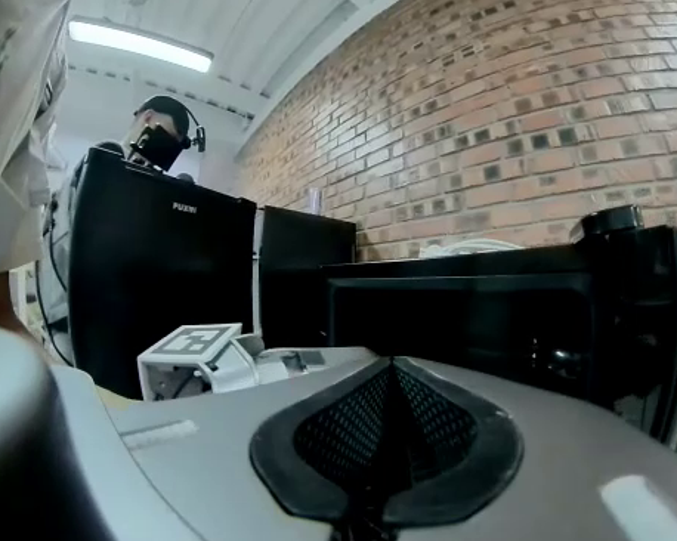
Point <367, 402> — depth?
Answer: roughly 0.091m
Point <507, 178> — depth?
Answer: roughly 0.426m
I'd like the distance from the camera to point <562, 186>.
Answer: roughly 0.324m
Point <413, 150> and point <191, 257>: which one is nearer to the camera?
Answer: point <191, 257>
What depth would a depth sensor at the camera report for point <528, 135>?
Answer: roughly 0.369m
Distance, point <191, 257> to point <413, 150>?
Answer: roughly 0.702m
how far point <528, 135> from point <562, 186>
Answer: roughly 0.167m
